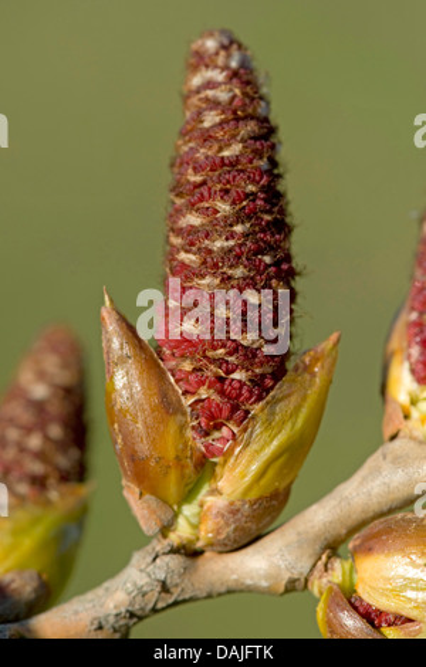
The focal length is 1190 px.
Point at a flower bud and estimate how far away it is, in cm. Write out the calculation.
Pixel: (205, 379)
Edge pixels: (205, 545), (230, 34)
Size in the image = sqrt((230 - 205)^2 + (545 - 34)^2) = 512 px
True size ≈ 3.4 cm
Distance from the camera = focal length * true size / size in the image = 1190 * 3.4 / 512 = 7.9 cm
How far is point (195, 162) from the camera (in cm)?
7.9
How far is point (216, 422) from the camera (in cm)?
7.9
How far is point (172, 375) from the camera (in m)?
0.080
